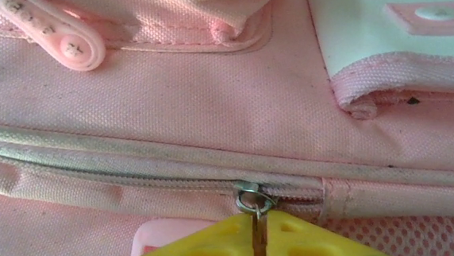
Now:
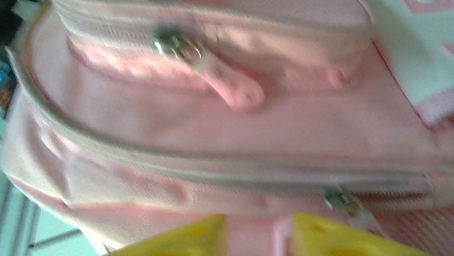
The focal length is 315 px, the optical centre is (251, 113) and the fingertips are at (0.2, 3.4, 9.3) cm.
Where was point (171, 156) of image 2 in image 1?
out of view
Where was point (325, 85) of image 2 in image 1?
[205, 40]
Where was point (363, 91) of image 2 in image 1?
[263, 54]
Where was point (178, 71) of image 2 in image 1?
out of view
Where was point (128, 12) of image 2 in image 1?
out of view
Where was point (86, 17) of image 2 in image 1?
out of view
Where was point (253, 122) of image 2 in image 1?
[92, 85]
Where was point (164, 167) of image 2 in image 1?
out of view
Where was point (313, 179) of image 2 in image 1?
[161, 170]
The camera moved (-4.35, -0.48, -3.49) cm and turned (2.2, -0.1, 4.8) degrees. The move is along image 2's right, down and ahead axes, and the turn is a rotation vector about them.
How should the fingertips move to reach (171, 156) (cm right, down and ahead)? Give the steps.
Match in image 1: out of view, so can't triangulate
Depth ~ 11.2 cm
Right of the camera = (x - centre x) * depth / focal length = (171 - 251) * 11.2 / 315 = -2.8 cm
Down from the camera = (y - centre y) * depth / focal length = (156 - 113) * 11.2 / 315 = 1.5 cm
Offset = (right, down, depth) - fingertips = (-2.8, 1.5, 11.2) - (0.2, 3.4, 9.3) = (-3.0, -1.9, 1.9) cm
Between the fingers? no
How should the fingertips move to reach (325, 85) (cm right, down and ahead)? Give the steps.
Match in image 1: (205, 40)
Lens distortion: small
With the camera's turn undone = (205, 40) rotated by (-2.2, 0.1, -4.8) degrees = (201, 57)
Shift in x = 201 - 325 = -124 px
Pixels from centre = 201 - 251 = -50 px
Depth = (focal length * move right - pixels from centre * move ahead) / shift = (315 * (-4.35) - (-50) * (-3.49)) / (-124) = (-1370.25 - 174.5) / (-124) = -1544.75 / (-124) = 12.5 cm
Right of the camera = (x - centre x) * depth / focal length = (325 - 251) * 12.5 / 315 = 2.9 cm
Down from the camera = (y - centre y) * depth / focal length = (85 - 113) * 12.5 / 315 = -1.1 cm
Offset = (right, down, depth) - fingertips = (2.9, -1.1, 12.5) - (0.2, 3.4, 9.3) = (2.7, -4.5, 3.2) cm
Between the fingers? no
